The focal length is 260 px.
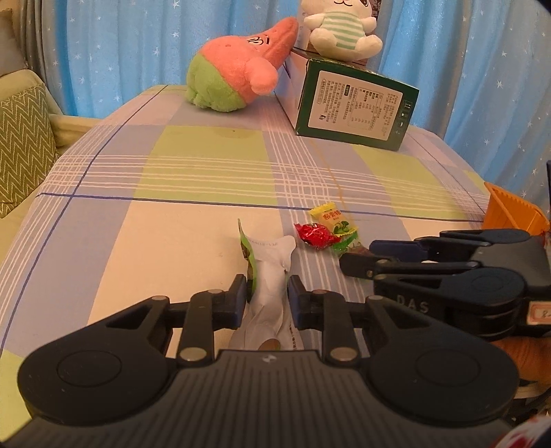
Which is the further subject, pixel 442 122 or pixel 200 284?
pixel 442 122

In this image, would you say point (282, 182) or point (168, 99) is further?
point (168, 99)

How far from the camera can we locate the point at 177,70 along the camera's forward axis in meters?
0.691

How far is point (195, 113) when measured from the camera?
401mm

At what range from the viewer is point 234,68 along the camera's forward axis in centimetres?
35.9

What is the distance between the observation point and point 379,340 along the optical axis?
72 millimetres

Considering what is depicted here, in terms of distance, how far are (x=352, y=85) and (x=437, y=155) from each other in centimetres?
29.1

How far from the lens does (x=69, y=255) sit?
0.169 meters

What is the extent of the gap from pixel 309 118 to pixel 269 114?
9.7 cm

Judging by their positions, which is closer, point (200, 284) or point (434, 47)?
point (200, 284)

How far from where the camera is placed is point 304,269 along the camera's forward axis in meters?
0.205

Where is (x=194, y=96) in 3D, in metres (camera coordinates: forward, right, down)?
(0.413, -0.133, -0.218)

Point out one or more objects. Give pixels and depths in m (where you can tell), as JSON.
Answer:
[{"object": "white snack packet", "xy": [271, 276]}, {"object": "plaid tablecloth", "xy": [171, 171], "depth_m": 0.271}]

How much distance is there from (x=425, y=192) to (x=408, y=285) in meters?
0.285

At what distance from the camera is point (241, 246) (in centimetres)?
19.8

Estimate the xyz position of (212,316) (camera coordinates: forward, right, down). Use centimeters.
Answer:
(8.3, -1.9, 3.4)

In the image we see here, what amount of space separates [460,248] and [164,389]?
19.6 centimetres

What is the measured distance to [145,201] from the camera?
0.232 metres
